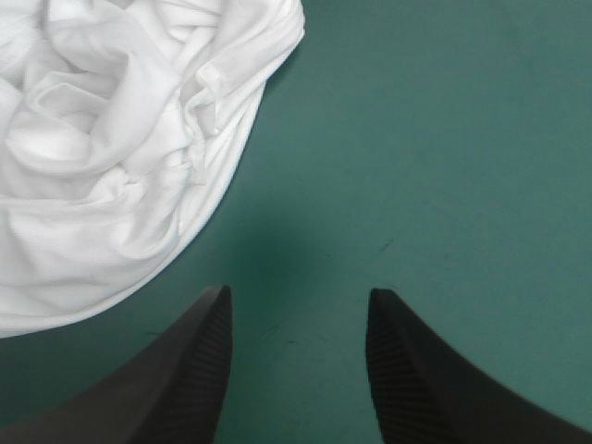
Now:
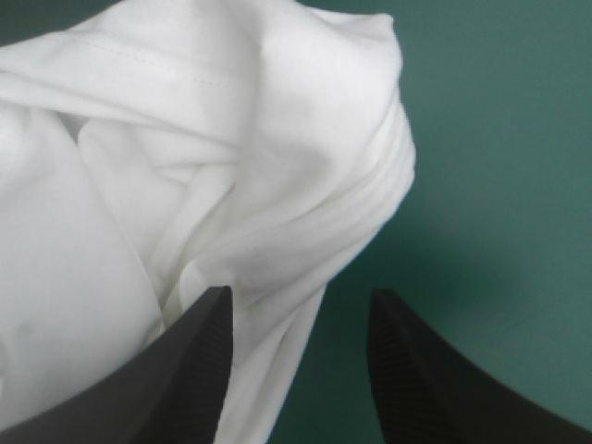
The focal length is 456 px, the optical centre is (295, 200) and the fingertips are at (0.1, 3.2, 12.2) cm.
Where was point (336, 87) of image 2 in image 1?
out of view
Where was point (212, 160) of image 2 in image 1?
[202, 23]
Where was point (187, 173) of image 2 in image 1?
[186, 33]
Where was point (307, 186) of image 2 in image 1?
[256, 22]
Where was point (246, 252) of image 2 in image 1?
[226, 60]
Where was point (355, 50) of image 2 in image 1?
out of view
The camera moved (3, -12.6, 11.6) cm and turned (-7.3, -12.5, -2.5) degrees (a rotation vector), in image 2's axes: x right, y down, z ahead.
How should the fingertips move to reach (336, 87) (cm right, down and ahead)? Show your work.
Same point in image 1: out of view, so can't triangulate
Depth: about 11.6 cm
Right of the camera = (x - centre x) * depth / focal length = (336 - 295) * 11.6 / 456 = 1.0 cm
Down from the camera = (y - centre y) * depth / focal length = (87 - 200) * 11.6 / 456 = -2.9 cm
From the fingertips = (right, down, depth) - fingertips = (1.0, -2.9, 11.6) - (0.1, 3.2, 12.2) = (0.9, -6.1, -0.6) cm
Between the fingers? no
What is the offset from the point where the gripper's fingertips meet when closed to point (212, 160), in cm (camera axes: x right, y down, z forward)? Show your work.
Same point in image 1: (202, 23)
Lens distortion: small
Corrected for the turn = (202, 23) rotated by (7.3, 12.5, 2.5) degrees = (310, -46)
Parallax in y = -46 - 160 = -206 px
Pixels from centre = -46 - 200 = -246 px
Depth = (focal length * move down - pixels from centre * move ahead) / parallax = (456 * (-12.6) - (-246) * 11.6) / (-206) = (-5745.6 - (-2853.6)) / (-206) = -2892 / (-206) = 14.0 cm
Right of the camera = (x - centre x) * depth / focal length = (212 - 295) * 14.0 / 456 = -2.5 cm
Down from the camera = (y - centre y) * depth / focal length = (160 - 200) * 14.0 / 456 = -1.2 cm
From the fingertips = (right, down, depth) - fingertips = (-2.5, -1.2, 14.0) - (0.1, 3.2, 12.2) = (-2.6, -4.4, 1.8) cm
Between the fingers? no
